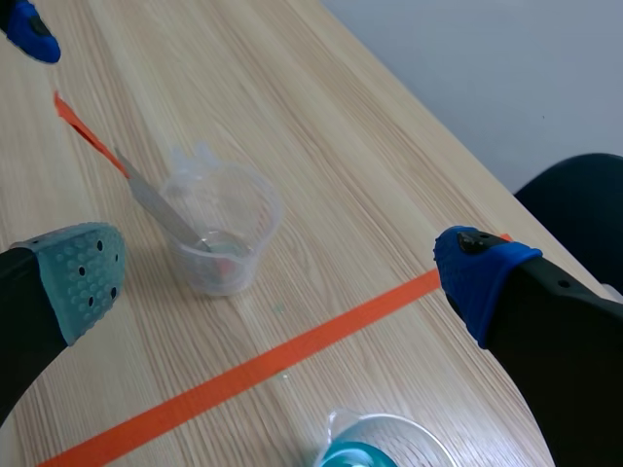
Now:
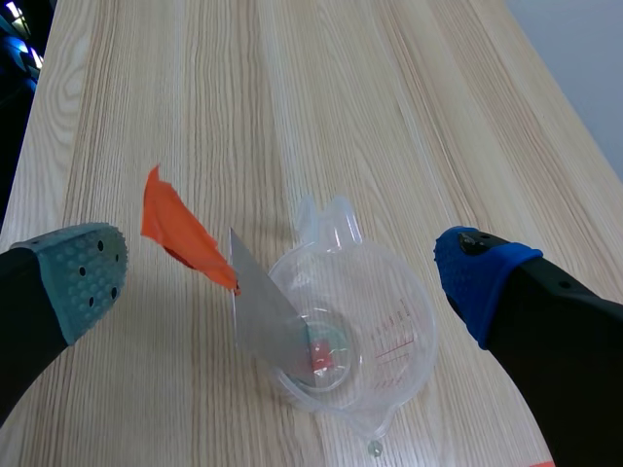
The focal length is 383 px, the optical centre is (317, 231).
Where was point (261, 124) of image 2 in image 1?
[132, 120]
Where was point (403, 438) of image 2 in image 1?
[298, 298]
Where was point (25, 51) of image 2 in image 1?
out of view
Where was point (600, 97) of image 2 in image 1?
[407, 52]
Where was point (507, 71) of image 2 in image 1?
[323, 43]
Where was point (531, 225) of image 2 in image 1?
[362, 145]
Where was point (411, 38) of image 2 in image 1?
[240, 33]
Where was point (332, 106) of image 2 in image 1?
[188, 96]
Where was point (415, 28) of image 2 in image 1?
[242, 25]
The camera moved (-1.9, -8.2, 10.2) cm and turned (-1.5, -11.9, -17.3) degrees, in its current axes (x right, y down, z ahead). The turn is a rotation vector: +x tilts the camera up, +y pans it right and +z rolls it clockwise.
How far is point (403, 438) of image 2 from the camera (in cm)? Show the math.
In image 1: (298, 298)
Lens distortion: small
Without the rotation = (298, 298) rotated by (1.5, 11.9, 17.3) degrees = (359, 291)
Disparity in y = 291 - 438 = -147 px
Pixels from centre = 291 - 231 = 60 px
Depth = (focal length × move down - pixels from centre × move ahead) / disparity = (383 × (-8.2) - 60 × 10.2) / (-147) = (-3140.6 - 612) / (-147) = -3752.6 / (-147) = 25.5 cm
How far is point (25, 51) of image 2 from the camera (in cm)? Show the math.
In image 1: out of view, so can't triangulate
Estimated depth ≈ 94.2 cm
